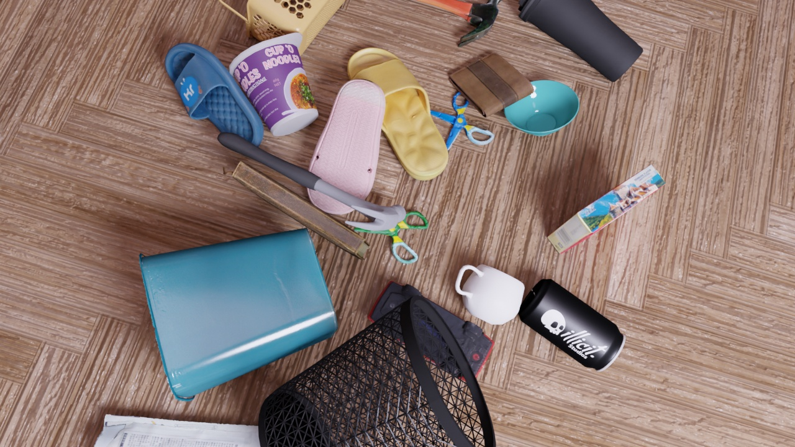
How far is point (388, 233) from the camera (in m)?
0.909
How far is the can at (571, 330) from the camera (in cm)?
87.2
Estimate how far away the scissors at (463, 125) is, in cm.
98.6
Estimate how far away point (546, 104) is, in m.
0.946
